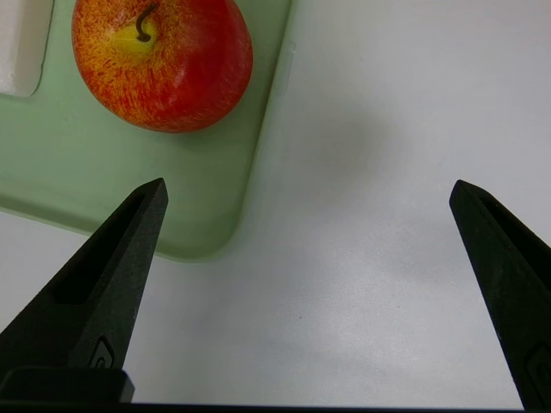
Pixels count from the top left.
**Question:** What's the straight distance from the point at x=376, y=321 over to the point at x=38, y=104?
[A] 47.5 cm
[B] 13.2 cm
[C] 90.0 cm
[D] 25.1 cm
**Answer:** [D]

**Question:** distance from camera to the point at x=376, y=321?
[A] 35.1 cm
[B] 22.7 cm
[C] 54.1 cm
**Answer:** [B]

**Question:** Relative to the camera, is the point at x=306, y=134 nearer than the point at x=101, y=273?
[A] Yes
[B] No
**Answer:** [B]

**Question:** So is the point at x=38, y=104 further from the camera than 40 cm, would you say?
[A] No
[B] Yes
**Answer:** [A]

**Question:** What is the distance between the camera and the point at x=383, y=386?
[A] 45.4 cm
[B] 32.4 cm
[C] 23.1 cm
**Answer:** [C]

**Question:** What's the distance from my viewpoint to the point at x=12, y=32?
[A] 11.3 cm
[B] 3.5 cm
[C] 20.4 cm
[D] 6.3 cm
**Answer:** [C]

